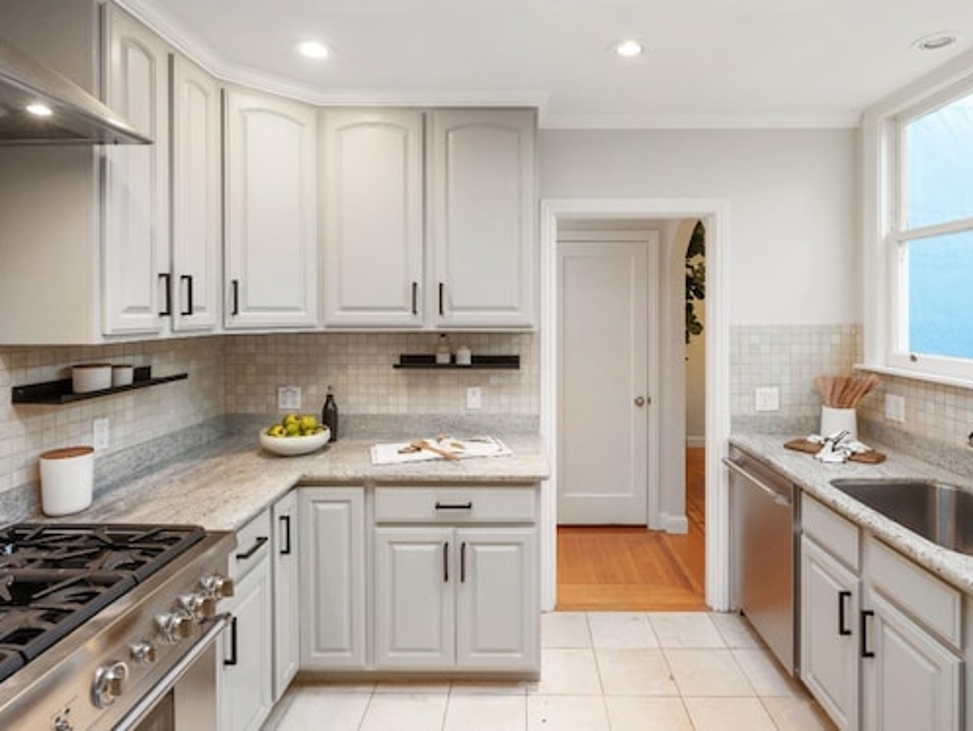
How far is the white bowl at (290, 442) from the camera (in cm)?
246.3
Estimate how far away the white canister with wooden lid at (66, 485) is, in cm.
175.7
